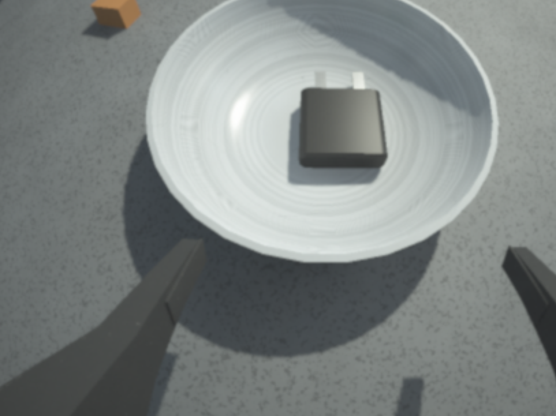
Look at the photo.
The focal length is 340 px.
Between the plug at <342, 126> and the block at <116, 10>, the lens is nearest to the plug.
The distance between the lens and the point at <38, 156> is 200 millimetres.
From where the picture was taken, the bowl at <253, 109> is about 191 millimetres away.
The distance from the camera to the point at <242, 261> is 165 millimetres.
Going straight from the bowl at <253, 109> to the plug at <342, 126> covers 56 millimetres.
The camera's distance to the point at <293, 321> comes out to 153 millimetres.
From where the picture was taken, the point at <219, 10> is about 169 millimetres away.
